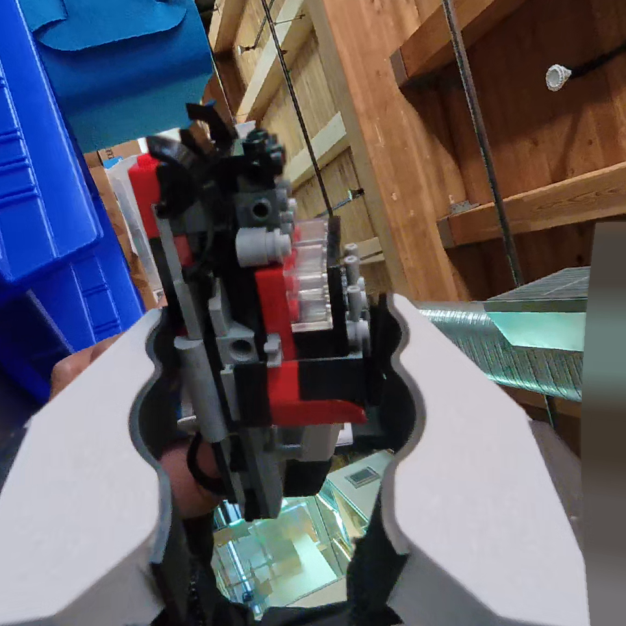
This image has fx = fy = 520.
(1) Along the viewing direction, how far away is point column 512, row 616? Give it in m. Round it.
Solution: ~0.06 meters
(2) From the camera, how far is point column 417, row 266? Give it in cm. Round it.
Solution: ~413 centimeters
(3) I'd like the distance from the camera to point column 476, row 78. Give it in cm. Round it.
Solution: ~373 centimeters
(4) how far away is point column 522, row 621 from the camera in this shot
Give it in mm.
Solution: ~61 millimeters
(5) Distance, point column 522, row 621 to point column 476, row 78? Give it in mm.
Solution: ~4117 millimeters
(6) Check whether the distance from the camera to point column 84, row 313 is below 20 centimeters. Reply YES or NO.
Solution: NO
